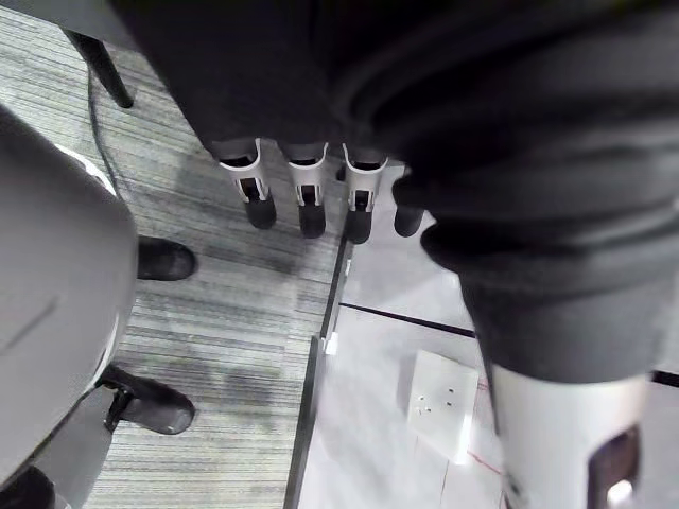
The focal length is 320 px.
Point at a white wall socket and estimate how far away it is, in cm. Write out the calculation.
Pixel: (442, 398)
Edges: (434, 450), (448, 358)
Span in pixels = √((448 - 434)² + (450 - 358)²) = 93 px
Actual span ≈ 8.9 cm
Distance = focal length × actual span / span in pixels = 320 × 8.9 / 93 = 30.6 cm
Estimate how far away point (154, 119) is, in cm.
52.0
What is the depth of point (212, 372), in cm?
58.3
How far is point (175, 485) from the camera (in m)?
0.569
